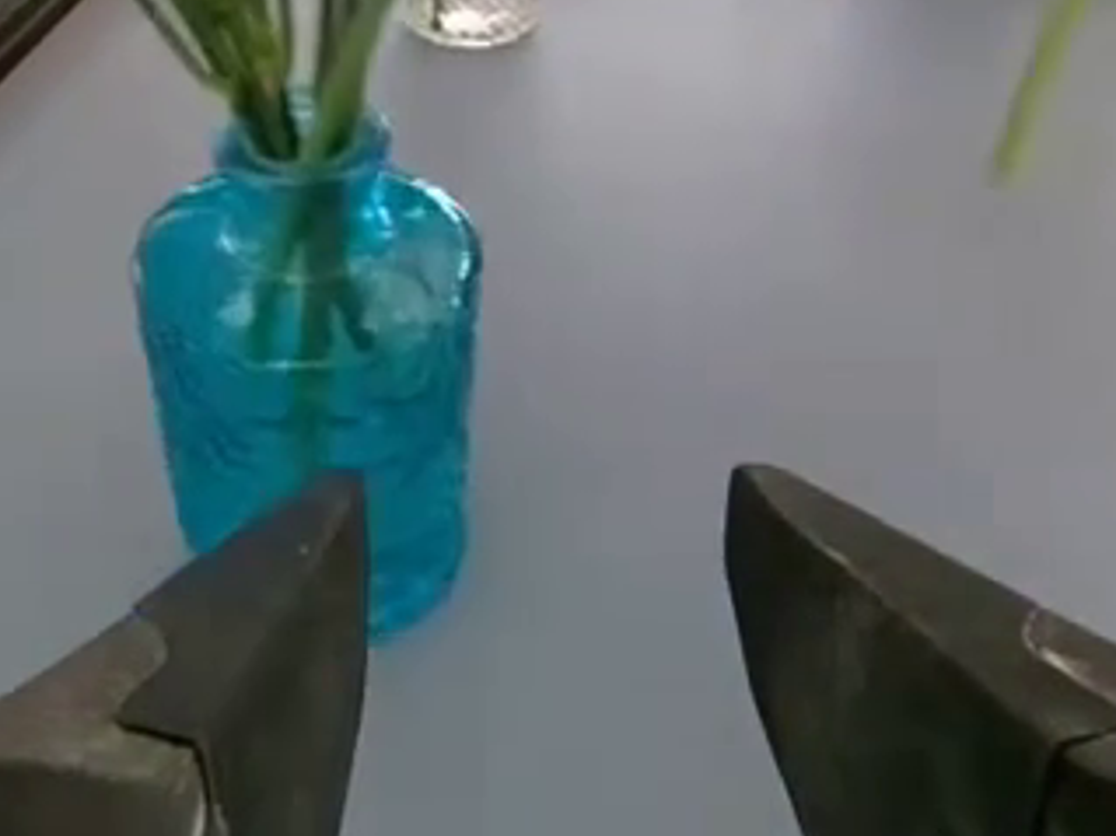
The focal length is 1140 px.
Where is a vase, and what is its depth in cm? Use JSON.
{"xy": [302, 386], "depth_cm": 18.6}
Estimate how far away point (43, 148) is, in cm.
37.2
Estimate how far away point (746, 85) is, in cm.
41.8
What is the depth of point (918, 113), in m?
0.406
